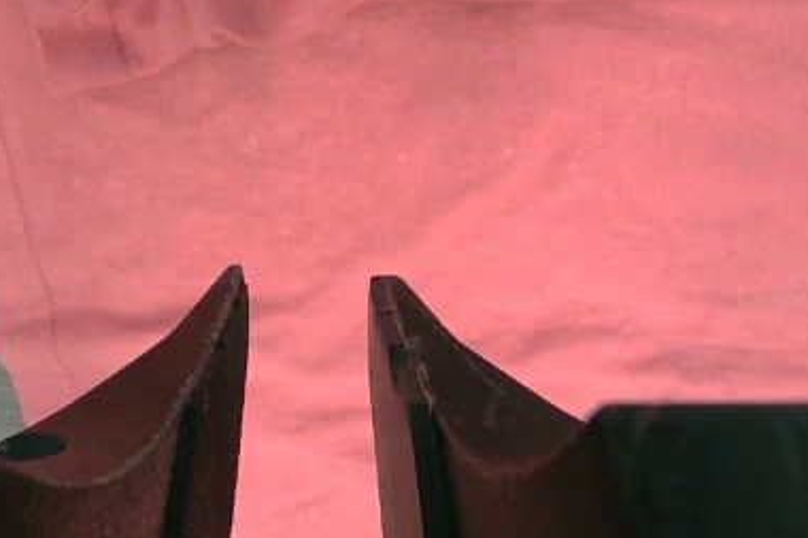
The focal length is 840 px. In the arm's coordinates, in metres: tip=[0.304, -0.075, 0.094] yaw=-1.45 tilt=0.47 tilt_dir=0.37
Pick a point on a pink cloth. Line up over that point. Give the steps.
Pink cloth: at (568, 1)
Spot straight below the gripper: (352, 132)
Gap right in the image: about 0.052 m
Gap up in the image: about 0.037 m
Image right, in the arm's axes = (cos(yaw), sin(yaw)) = (cos(-1.45), sin(-1.45)) = (0.121, -0.993)
Image up, in the arm's axes = (-sin(yaw), cos(yaw)) = (0.993, 0.121)
Move = gap right * image right + gap up * image up = 0.052 * (0.121, -0.993) + 0.037 * (0.993, 0.121) = (0.043, -0.047) m
Target = tip + move = (0.304, -0.075) + (0.043, -0.047) = (0.347, -0.122) m
Distance to move = sqrt(0.043^2 + (-0.047)^2) = 0.064 m
Lined up already (within 0.02 m)? 0.064 >= 0.02, so no
